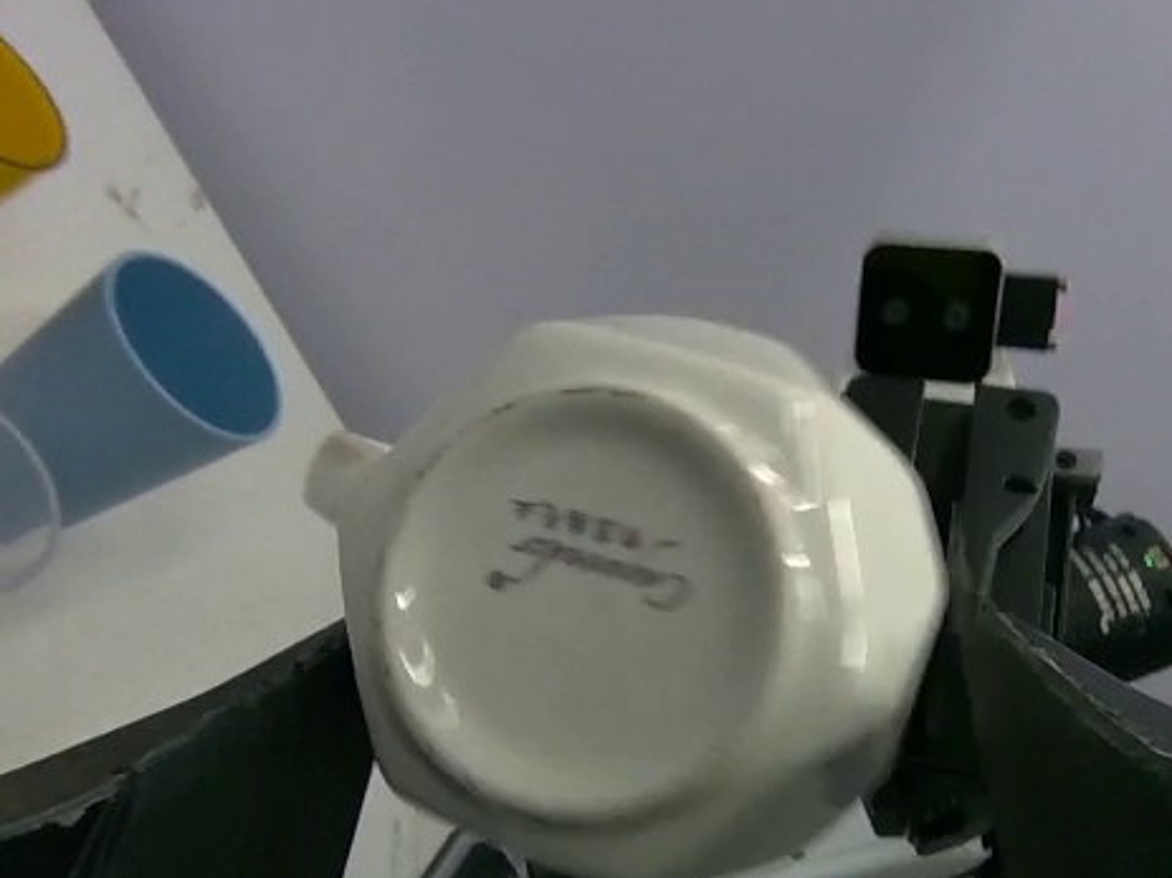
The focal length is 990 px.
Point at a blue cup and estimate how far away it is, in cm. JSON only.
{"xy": [120, 370], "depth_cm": 36.1}
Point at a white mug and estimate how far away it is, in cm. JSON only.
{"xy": [644, 568], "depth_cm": 12.2}
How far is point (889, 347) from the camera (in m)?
0.301
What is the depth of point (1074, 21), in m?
0.658
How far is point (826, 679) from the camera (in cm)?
12.2
